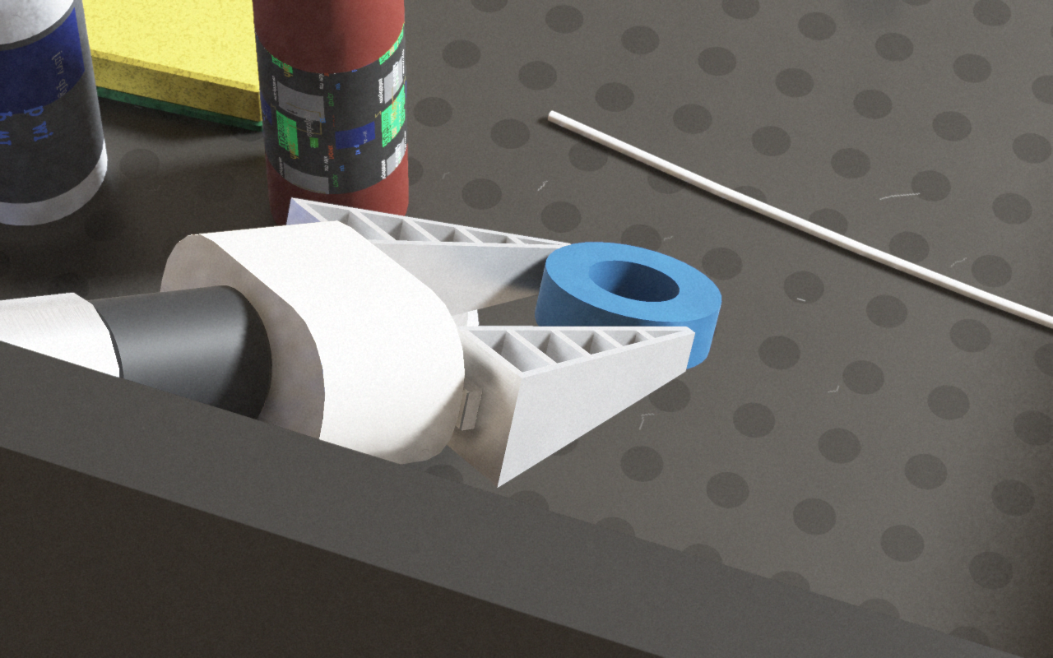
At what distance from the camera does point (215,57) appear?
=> Around 1.24 m.
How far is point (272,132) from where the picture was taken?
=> Around 1.17 m.
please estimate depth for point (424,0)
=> Around 1.30 m.
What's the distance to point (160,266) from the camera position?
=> Around 1.21 m.
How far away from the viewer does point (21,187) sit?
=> Around 1.20 m.
